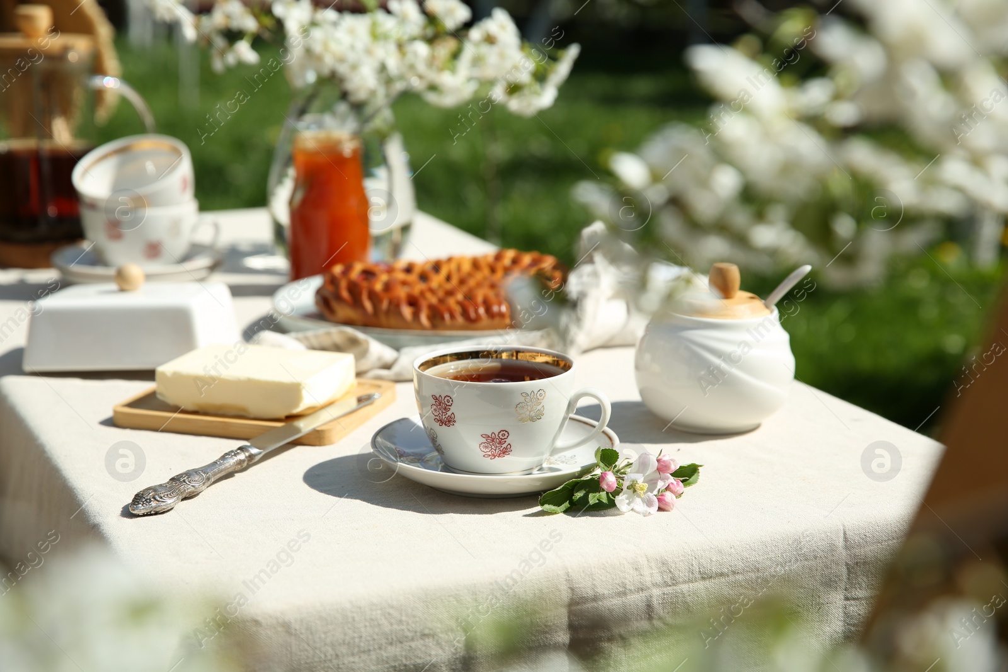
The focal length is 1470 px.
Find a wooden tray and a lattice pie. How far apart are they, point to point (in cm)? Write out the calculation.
Wooden tray: at (243, 427), depth ~ 95.9 cm
Lattice pie: at (433, 290), depth ~ 115.8 cm
Gap in the image plane ~ 14.9 cm
Depth gap = 115.8 - 95.9 = 19.9 cm
Distance = sqrt(gap in the image plane**2 + depth gap**2) = sqrt(14.9**2 + 19.9**2) = 24.9 cm
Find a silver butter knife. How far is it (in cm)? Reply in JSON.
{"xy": [238, 458], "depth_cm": 90.5}
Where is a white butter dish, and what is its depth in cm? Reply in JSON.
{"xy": [127, 327], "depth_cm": 107.2}
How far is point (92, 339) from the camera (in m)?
1.071
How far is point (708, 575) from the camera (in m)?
0.837
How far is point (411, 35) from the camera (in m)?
1.342
